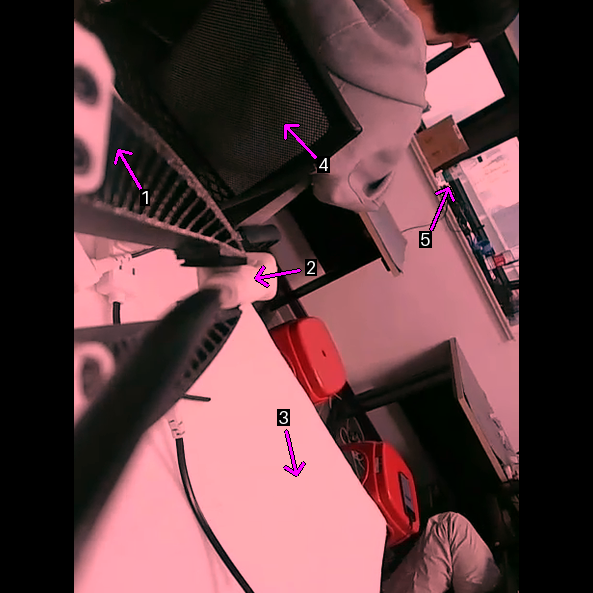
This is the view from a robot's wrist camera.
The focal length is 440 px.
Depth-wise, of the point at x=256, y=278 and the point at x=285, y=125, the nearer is the point at x=256, y=278.
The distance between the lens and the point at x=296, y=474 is 43.7 cm.
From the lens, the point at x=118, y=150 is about 8.3 cm away.
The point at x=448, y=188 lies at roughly 155.0 cm from the camera.
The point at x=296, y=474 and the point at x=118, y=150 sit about 41.0 cm from each other.
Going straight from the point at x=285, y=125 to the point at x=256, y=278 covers 54.8 cm.
